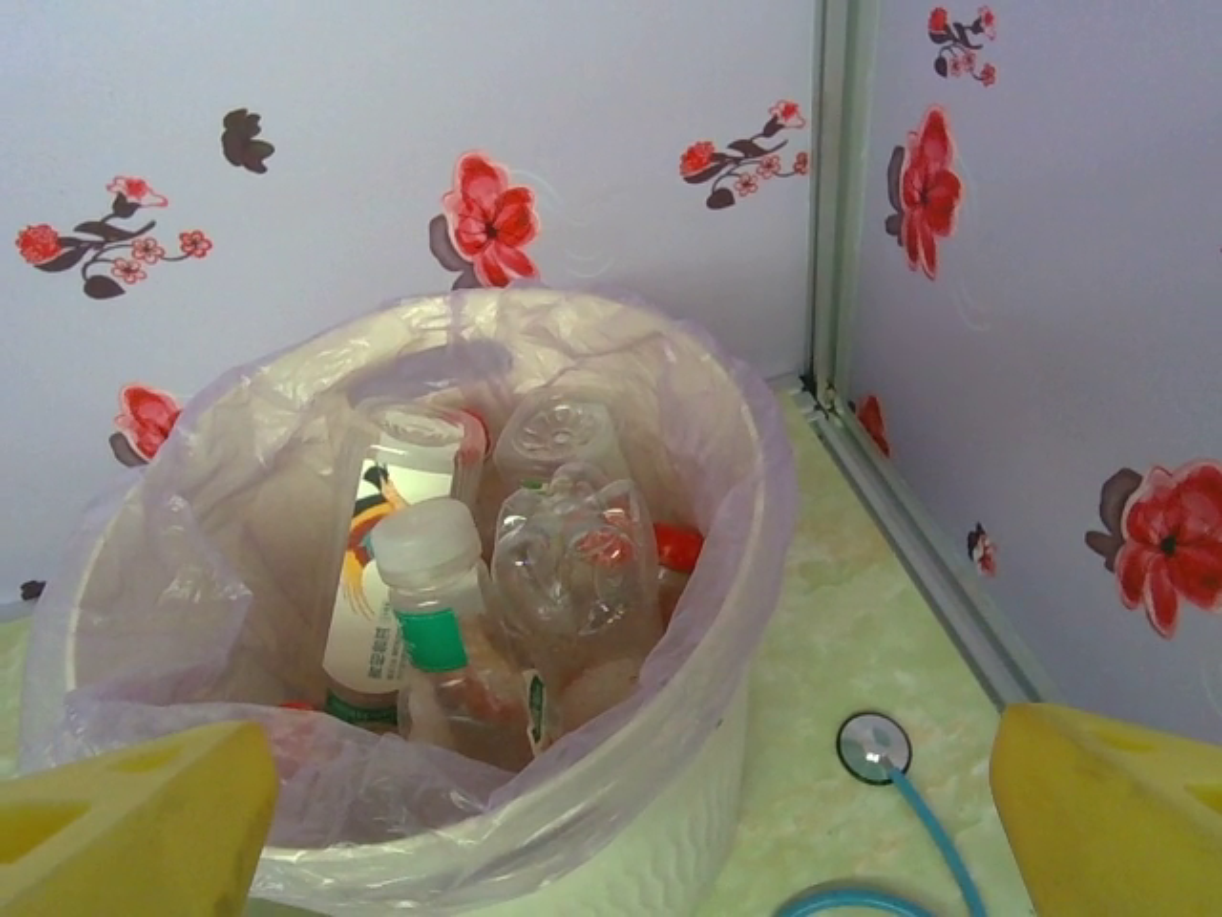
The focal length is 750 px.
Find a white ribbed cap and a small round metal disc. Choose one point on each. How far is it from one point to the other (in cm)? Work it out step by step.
White ribbed cap: at (426, 535), depth ≈ 28.1 cm
Small round metal disc: at (871, 744), depth ≈ 47.5 cm
Gap across the image ≈ 28.1 cm
Depth gap = 47.5 - 28.1 = 19.4 cm
Distance = sqrt(gap across the image^2 + depth gap^2) = sqrt(28.1^2 + 19.4^2) = 34.1 cm
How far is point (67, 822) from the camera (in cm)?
7.0
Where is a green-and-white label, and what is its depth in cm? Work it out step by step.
Location: (430, 635)
Edge pixels: (407, 645), (461, 632)
Size in the image = sqrt((461 - 407)^2 + (645 - 632)^2) = 56 px
Actual size ≈ 2.2 cm
Depth = focal length * actual size / size in the image = 750 * 2.2 / 56 = 29.5 cm
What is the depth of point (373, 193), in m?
0.544
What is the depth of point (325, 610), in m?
0.346
